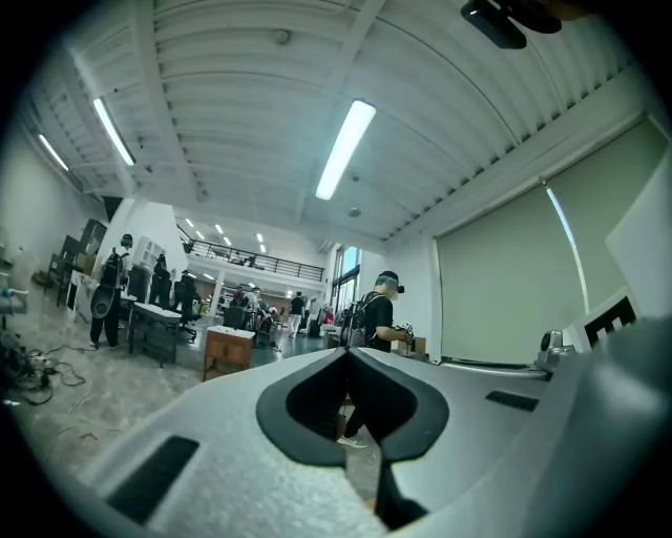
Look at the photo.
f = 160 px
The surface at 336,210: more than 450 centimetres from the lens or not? No
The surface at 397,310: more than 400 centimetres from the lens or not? No
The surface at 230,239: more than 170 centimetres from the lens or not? Yes
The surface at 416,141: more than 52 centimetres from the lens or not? Yes
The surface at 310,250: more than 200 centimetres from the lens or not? Yes
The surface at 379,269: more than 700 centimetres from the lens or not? No
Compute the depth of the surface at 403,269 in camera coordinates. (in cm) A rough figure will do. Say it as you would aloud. Two hundred seventy centimetres
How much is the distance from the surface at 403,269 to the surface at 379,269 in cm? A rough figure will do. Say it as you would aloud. Seventy-two centimetres
